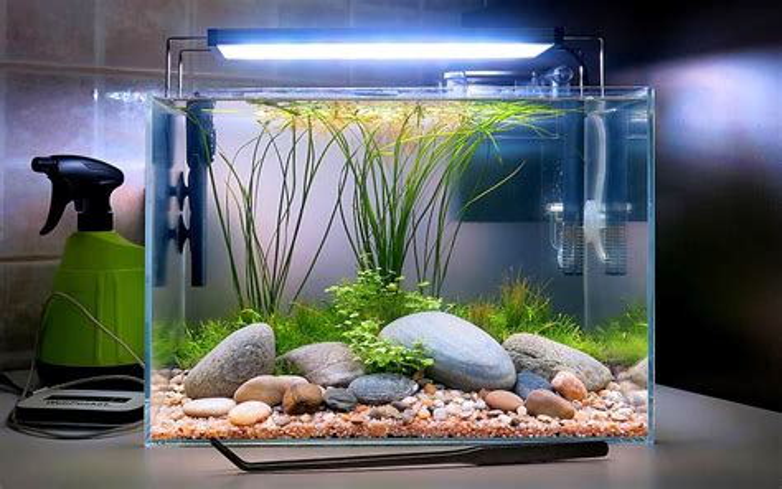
The true length of the large smooth stone at pixel (456, 351), not its pixel size, is one hundred four millimetres.
The actual length of the small stone at pixel (325, 364) is close to sixty-four millimetres.
Taking depth into account, the large smooth stone at pixel (456, 351) and the small stone at pixel (325, 364) are one hundred millimetres apart.
